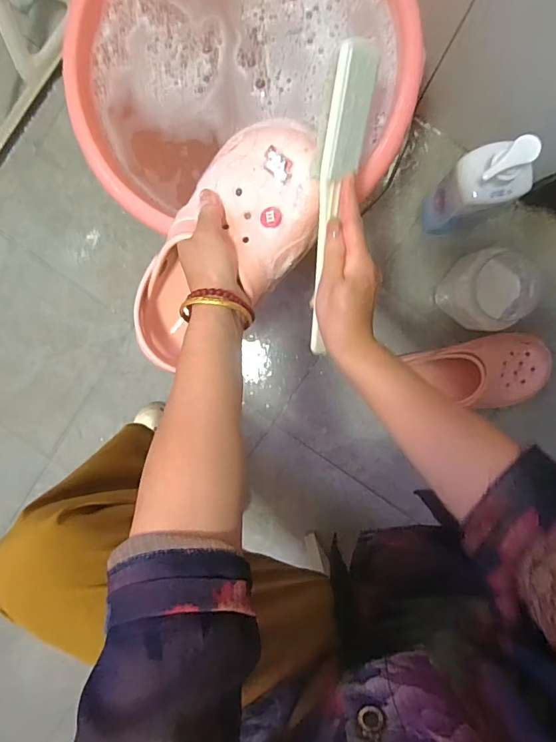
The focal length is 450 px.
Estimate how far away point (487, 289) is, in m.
0.619
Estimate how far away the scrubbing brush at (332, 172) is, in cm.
39.1
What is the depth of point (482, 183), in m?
0.556
